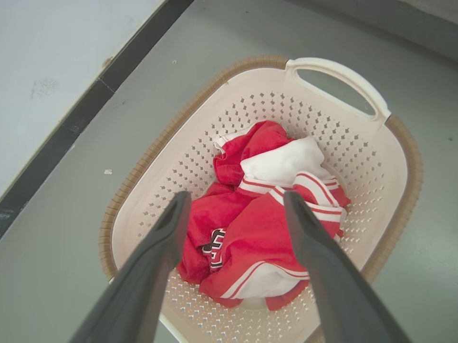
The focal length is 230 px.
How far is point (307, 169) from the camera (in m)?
0.31
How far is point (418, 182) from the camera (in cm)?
19.0
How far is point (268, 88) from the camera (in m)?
0.28
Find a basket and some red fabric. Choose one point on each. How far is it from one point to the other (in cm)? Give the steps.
Basket: pixel (258, 92), depth ≈ 29.2 cm
Red fabric: pixel (265, 138), depth ≈ 30.5 cm
Gap across the image ≈ 5.8 cm
Depth gap = 30.5 − 29.2 = 1.3 cm
Distance = √(gap across the image² + depth gap²) = √(5.8² + 1.3²) = 5.9 cm
